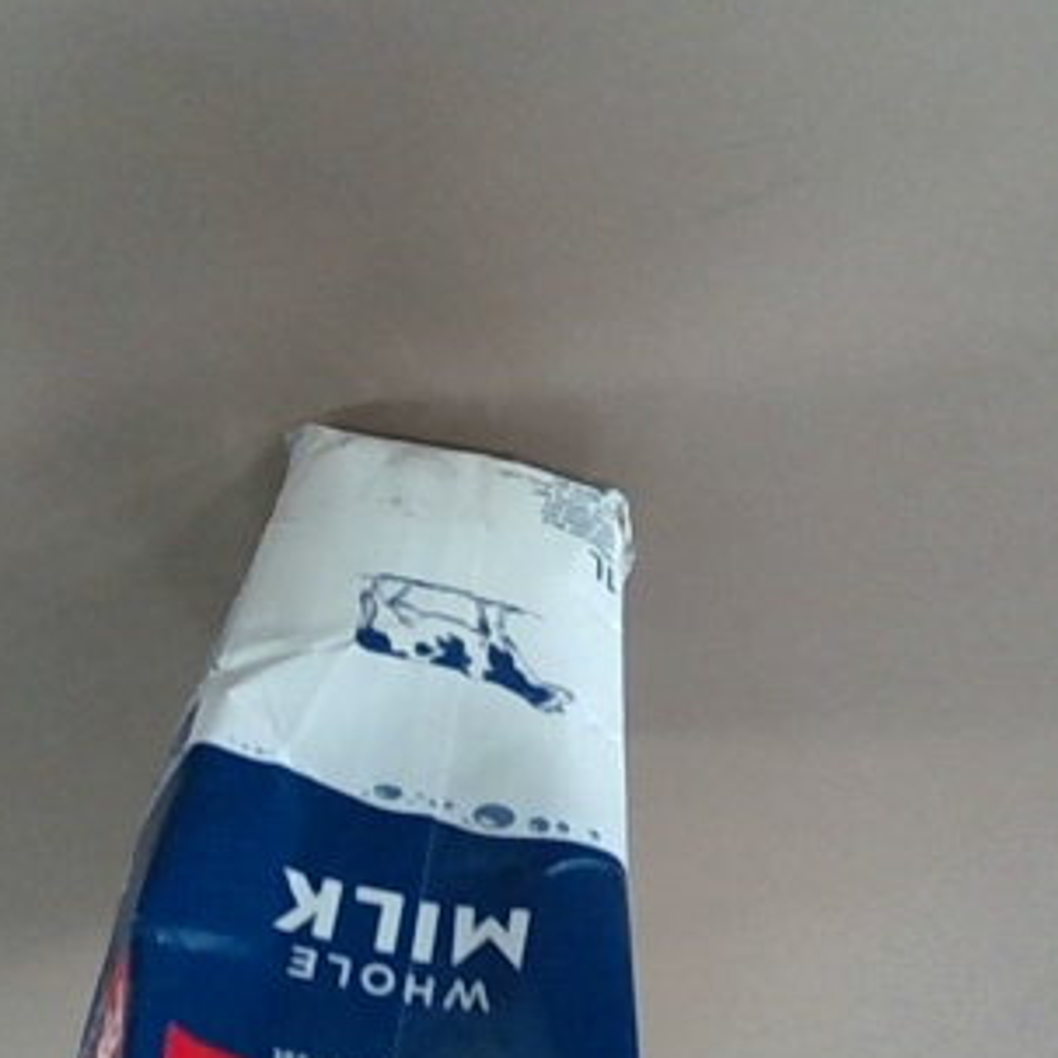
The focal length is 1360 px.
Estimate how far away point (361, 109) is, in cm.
25.7
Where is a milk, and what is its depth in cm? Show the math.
Pixel: (382, 1035)
Opposite edges: (106, 964), (636, 1032)
Span in the image = sqrt((636 - 106)**2 + (1032 - 964)**2) = 534 px
Real span ~ 7.2 cm
Depth = focal length * real span / span in the image = 1360 * 7.2 / 534 = 18.3 cm
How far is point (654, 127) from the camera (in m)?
0.260
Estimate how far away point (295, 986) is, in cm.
17.7
